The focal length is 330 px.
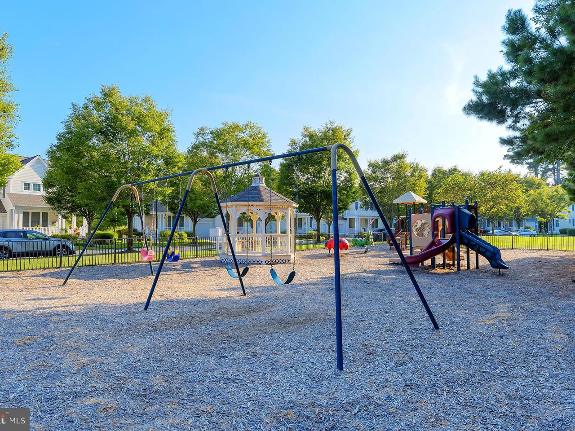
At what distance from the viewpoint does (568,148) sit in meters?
8.68

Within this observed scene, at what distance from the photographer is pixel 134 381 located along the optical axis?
3.61 metres

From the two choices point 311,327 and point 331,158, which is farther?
point 311,327

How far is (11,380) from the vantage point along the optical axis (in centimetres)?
362

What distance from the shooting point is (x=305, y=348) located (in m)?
4.68

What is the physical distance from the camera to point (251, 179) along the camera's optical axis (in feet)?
98.5

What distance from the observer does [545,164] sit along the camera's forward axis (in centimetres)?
1052

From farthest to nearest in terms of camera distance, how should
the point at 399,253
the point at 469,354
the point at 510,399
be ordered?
the point at 399,253, the point at 469,354, the point at 510,399

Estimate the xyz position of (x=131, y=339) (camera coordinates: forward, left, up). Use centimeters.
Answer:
(503, 235, -188)

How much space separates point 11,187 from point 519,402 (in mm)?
41930

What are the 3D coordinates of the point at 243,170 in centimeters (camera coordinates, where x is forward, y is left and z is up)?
(2982, 392, 399)

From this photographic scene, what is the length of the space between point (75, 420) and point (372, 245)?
2263 cm

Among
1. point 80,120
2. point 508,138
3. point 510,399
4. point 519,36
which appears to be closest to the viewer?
point 510,399

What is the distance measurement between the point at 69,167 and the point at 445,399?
2147 cm

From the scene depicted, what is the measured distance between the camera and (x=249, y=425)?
282 cm

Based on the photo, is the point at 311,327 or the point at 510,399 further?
the point at 311,327

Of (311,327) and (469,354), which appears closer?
(469,354)

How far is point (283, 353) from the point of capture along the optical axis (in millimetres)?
4496

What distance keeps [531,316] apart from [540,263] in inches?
445

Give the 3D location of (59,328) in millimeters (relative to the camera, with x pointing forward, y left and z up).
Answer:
(5569, 3839, -1897)

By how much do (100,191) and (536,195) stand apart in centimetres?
5783

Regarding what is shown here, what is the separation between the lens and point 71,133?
19.4m

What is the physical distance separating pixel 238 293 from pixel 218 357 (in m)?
4.36
